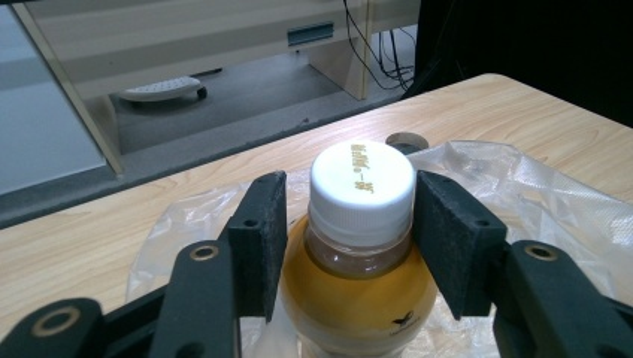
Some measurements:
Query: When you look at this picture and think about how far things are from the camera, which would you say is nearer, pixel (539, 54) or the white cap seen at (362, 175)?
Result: white cap seen at (362, 175)
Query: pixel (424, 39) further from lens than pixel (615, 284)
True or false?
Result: True
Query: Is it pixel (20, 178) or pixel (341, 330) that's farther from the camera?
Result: pixel (20, 178)
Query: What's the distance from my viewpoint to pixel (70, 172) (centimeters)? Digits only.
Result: 121.1
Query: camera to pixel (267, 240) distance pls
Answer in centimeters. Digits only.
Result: 7.5
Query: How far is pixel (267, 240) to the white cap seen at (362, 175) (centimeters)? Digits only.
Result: 2.7
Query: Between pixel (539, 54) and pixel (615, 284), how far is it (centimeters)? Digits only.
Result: 125.4
